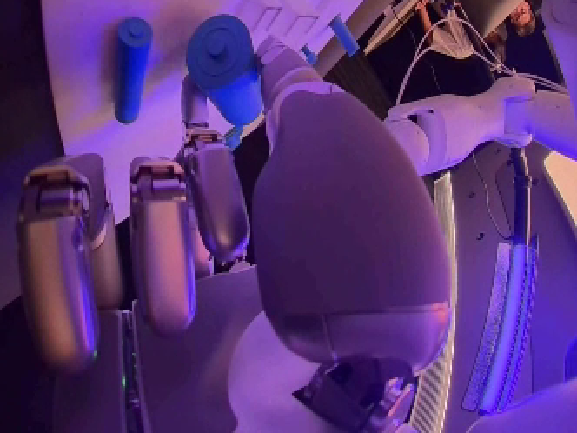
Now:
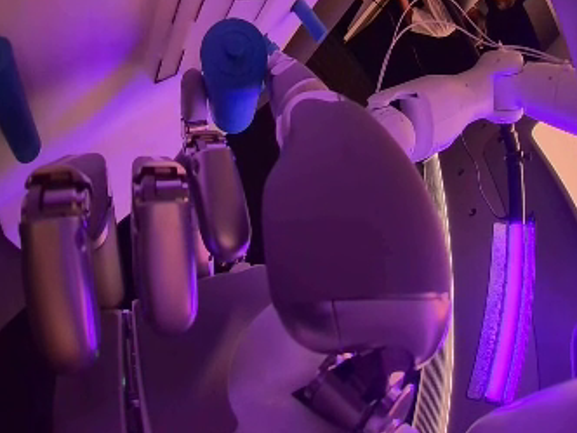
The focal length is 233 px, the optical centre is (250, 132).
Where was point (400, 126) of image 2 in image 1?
[415, 138]
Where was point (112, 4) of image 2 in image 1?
[213, 9]
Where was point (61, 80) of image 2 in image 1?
[161, 62]
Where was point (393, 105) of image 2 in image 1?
[411, 119]
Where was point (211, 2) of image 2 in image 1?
[280, 18]
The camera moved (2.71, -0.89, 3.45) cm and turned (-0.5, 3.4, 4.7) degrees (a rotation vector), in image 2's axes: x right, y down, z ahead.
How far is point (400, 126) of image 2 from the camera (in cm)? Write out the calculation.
Same point in image 1: (415, 138)
Lens distortion: too large to triangulate
Depth ≈ 31.4 cm
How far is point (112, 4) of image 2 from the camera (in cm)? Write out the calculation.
Same point in image 1: (213, 9)
Lens distortion: too large to triangulate
Depth ≈ 8.4 cm
